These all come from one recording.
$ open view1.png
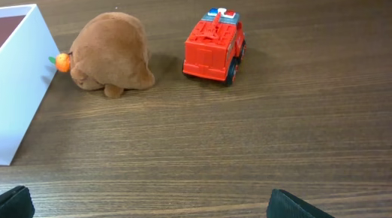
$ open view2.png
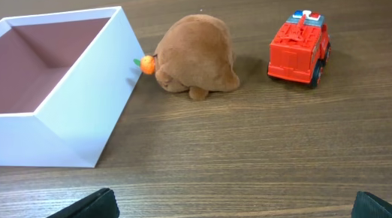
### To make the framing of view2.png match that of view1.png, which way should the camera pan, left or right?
right

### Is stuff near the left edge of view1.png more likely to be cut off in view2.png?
no

